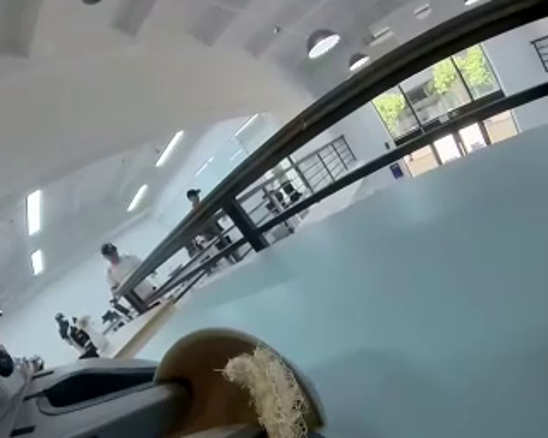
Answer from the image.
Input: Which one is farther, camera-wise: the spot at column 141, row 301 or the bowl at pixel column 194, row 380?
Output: The spot at column 141, row 301
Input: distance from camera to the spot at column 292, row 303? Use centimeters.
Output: 34.9 cm
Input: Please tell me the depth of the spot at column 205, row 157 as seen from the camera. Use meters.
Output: 6.251 m
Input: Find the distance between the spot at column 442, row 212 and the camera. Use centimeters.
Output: 32.2 cm
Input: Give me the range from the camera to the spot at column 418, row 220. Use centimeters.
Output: 34.1 cm
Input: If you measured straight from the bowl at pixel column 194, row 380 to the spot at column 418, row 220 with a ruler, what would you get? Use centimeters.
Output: 34.2 cm
